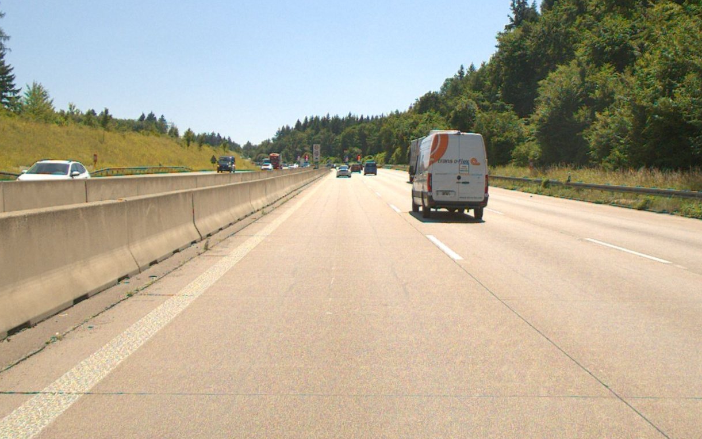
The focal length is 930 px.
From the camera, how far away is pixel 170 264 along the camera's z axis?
15.4 meters

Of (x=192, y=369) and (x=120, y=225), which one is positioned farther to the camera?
(x=120, y=225)

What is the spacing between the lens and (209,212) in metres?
21.6

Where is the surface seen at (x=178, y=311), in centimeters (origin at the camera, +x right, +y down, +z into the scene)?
(-193, 98, 1053)

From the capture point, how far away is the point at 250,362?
7.79 meters

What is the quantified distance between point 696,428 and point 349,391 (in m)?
2.36

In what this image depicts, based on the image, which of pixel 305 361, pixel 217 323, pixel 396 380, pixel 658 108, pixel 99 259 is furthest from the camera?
pixel 658 108

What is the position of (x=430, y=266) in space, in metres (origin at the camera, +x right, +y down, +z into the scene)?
(1.33, 0.75, 15.53)

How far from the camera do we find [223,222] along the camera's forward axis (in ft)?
76.3

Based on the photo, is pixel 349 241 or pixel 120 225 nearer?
pixel 120 225

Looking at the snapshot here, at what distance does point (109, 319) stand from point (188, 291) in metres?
2.31

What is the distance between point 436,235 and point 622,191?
1061 inches

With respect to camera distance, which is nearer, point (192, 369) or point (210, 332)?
point (192, 369)

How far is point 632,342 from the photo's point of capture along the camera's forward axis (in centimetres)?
884

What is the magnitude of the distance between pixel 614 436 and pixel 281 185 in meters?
42.5

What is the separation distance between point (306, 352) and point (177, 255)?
8777 millimetres

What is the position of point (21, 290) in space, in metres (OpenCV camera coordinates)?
(-3.13, 0.64, 9.02)

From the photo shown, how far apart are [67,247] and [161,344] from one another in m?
2.57

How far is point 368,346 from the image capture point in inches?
336

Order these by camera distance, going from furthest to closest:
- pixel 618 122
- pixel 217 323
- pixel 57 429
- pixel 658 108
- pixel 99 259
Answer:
pixel 618 122 → pixel 658 108 → pixel 99 259 → pixel 217 323 → pixel 57 429

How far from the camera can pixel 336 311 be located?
1063 centimetres

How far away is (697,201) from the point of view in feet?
113

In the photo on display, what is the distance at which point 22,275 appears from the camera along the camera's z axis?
909cm
